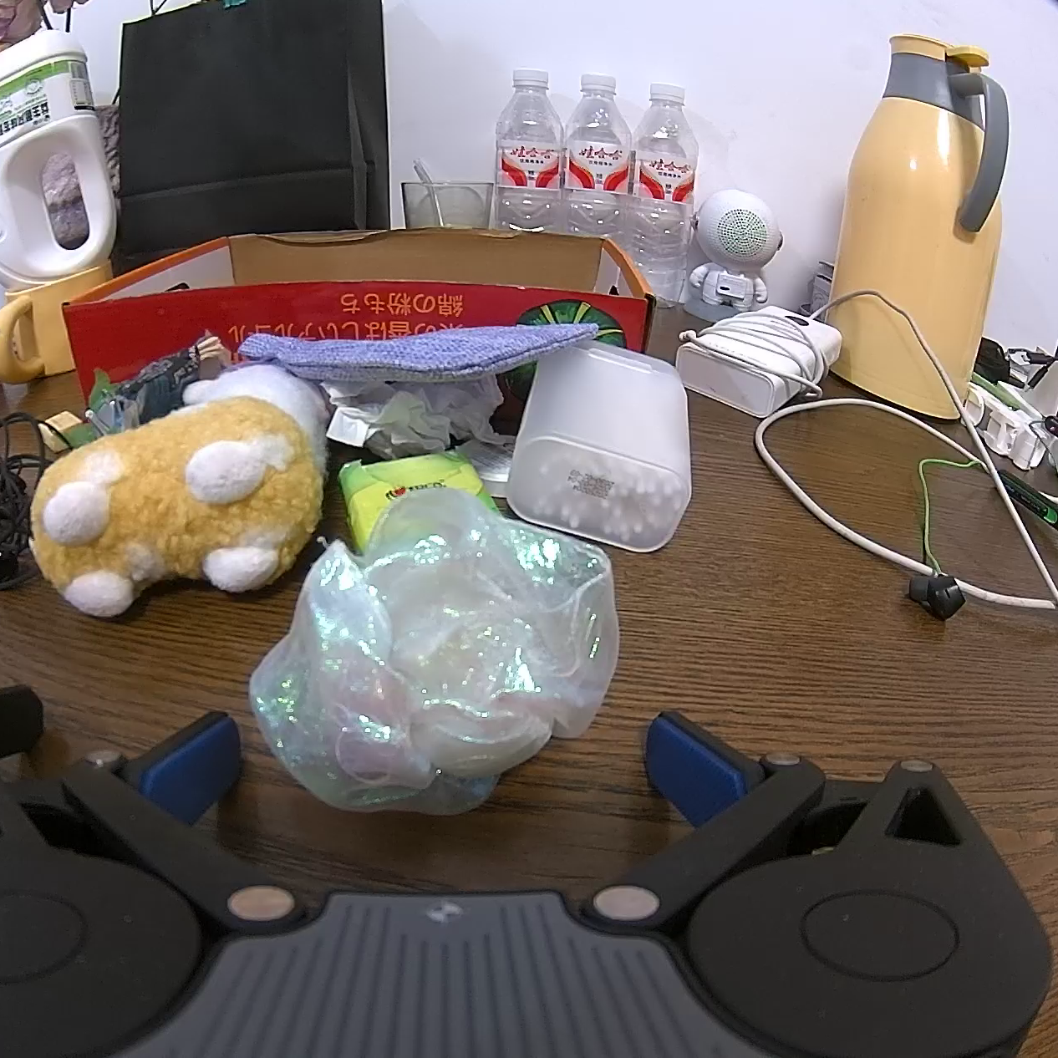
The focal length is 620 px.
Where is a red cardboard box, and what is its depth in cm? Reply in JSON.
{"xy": [312, 307], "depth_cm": 27.8}
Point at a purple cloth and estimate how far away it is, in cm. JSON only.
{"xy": [421, 348], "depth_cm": 20.2}
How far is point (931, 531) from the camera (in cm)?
24.1
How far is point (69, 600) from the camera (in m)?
0.18
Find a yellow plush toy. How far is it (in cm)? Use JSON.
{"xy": [179, 499], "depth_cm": 17.3}
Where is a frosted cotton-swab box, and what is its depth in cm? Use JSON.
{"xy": [601, 449], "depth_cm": 20.3}
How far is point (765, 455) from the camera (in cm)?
28.2
